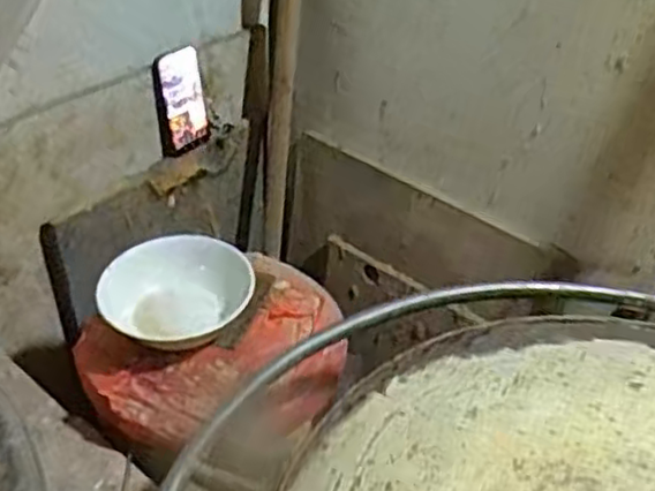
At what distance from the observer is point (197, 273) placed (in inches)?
38.46

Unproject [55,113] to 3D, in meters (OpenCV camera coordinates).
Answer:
(-0.367, -0.178, 1.067)

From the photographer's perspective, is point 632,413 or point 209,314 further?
point 209,314

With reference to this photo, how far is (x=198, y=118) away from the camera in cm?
124.8

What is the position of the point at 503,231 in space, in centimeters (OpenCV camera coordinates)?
(26.5, -2.2, 120.2)

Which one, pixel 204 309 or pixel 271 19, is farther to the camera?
pixel 271 19

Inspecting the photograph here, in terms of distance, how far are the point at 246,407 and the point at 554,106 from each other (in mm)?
571

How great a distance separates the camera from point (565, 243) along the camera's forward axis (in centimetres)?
113.3

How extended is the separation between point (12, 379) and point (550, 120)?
30.40 inches

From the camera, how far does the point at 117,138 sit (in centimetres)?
115.6

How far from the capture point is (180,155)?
49.05 inches

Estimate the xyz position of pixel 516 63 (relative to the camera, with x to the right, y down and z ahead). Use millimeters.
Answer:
(258, -248, 1092)

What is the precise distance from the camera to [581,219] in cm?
110.3

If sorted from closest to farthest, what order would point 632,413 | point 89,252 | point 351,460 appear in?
point 351,460 → point 632,413 → point 89,252

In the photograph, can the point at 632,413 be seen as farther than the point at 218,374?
No

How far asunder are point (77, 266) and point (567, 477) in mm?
771

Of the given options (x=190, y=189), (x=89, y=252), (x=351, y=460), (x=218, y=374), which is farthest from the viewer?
(x=190, y=189)

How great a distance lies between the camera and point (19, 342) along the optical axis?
1.19m

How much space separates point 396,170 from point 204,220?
330 millimetres

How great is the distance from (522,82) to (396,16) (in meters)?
0.22

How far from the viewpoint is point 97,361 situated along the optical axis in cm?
92.3

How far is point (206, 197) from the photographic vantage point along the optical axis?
4.330ft

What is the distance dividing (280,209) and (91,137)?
0.40 metres
